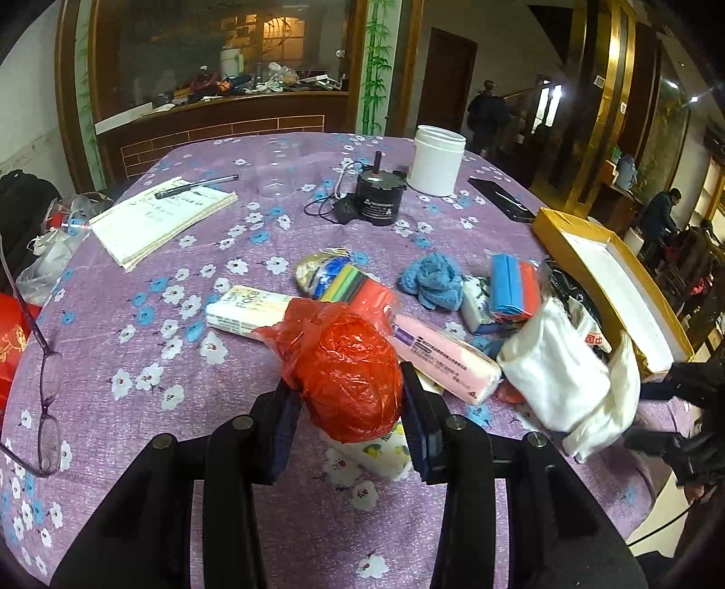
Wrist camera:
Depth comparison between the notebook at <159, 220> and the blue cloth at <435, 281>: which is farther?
The notebook.
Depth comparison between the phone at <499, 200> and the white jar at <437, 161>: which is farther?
The phone.
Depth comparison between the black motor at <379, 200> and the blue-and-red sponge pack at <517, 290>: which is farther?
The black motor.
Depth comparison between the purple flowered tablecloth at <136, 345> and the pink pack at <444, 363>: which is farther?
The purple flowered tablecloth.
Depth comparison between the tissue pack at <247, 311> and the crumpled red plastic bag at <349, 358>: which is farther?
The tissue pack.
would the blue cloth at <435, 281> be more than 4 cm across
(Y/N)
Y.
